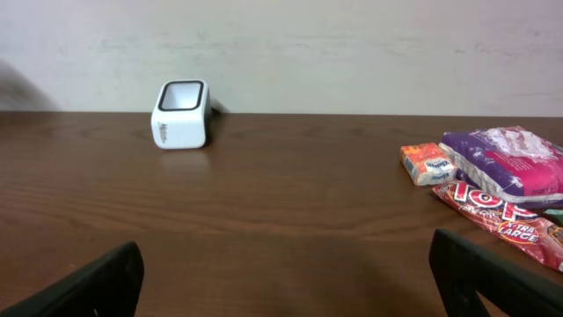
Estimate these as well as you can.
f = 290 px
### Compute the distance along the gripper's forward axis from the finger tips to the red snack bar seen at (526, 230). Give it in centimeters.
16.9cm

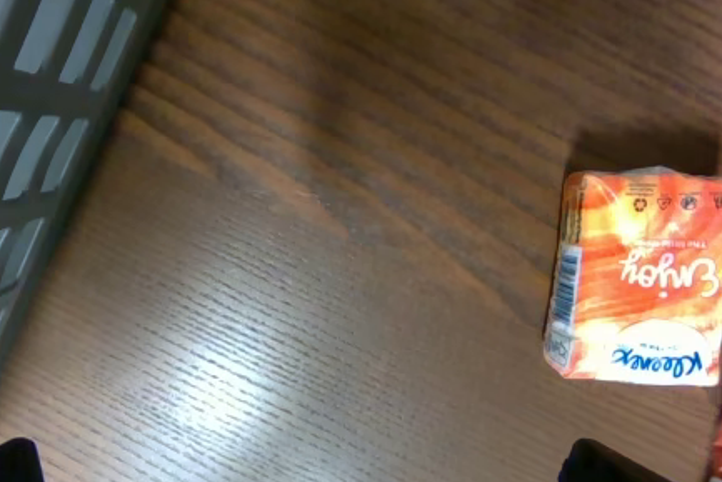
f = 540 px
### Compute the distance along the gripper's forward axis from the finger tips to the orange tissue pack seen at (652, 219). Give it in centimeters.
10.4cm

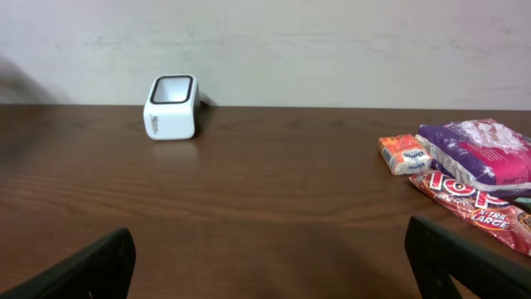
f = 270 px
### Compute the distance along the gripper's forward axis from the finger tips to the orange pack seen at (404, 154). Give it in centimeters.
27.9cm

